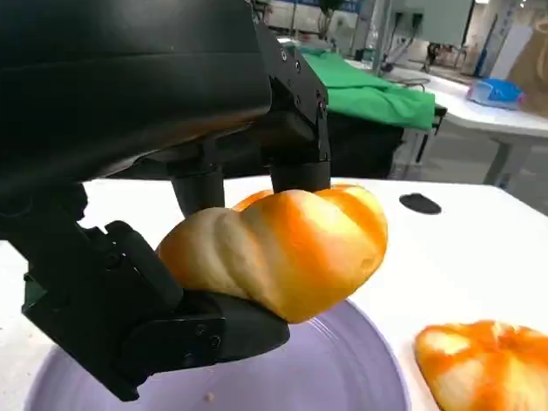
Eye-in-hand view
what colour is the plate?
The plate is a muted purple.
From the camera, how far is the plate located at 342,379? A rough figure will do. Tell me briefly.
The distance between the lens and the plate located at 342,379 is 21 centimeters.
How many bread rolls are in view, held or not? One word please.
Two
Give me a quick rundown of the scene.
A black robotic gripper is holding a golden-brown bread roll above a purple plate on a white table. Another roll sits on the table at the right. The background looks like a lab or workshop, with a green cloth and another white table.
